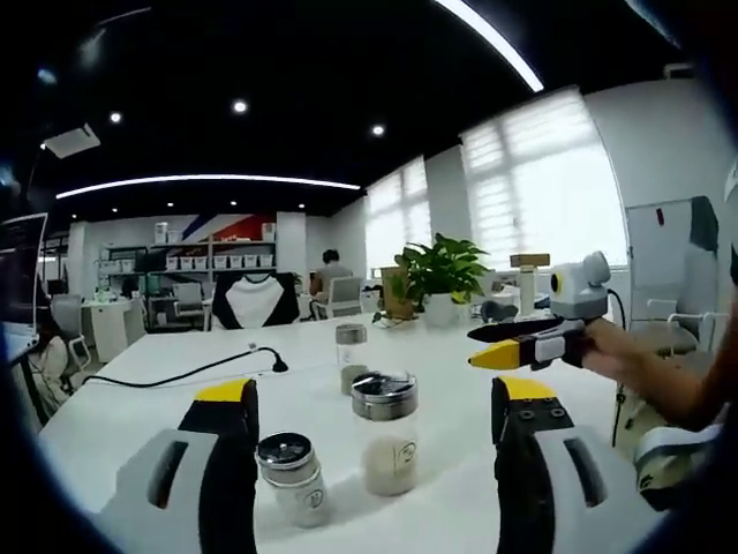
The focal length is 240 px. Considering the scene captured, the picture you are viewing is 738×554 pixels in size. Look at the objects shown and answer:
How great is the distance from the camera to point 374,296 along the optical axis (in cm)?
332.5

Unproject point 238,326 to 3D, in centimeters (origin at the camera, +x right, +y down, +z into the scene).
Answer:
(-68.3, 25.0, 103.7)

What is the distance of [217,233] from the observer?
14.390 feet

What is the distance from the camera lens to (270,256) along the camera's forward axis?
476.6cm

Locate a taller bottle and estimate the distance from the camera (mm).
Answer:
[386, 433], 160 mm

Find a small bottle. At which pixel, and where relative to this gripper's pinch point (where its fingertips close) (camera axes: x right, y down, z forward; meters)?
[293,476], offset (-0.054, 0.086, -0.009)

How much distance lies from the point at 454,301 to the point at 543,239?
1.685 m

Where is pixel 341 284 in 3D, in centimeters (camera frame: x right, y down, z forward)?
(-38.6, 10.3, 267.5)

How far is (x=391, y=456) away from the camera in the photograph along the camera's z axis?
0.518ft

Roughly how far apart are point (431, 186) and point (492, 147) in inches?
40.46

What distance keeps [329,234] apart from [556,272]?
5692 mm

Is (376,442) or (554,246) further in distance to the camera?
(554,246)

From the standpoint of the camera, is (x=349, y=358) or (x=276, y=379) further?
(x=276, y=379)

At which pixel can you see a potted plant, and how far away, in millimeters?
[439, 277], 891 millimeters

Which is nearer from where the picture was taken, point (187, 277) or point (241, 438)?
point (241, 438)

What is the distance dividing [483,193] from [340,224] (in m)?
3.598

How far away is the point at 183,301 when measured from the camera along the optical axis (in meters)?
3.344

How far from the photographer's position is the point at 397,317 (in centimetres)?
113.6

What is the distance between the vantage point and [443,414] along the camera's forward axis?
30.6 centimetres

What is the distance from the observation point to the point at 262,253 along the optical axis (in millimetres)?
4708
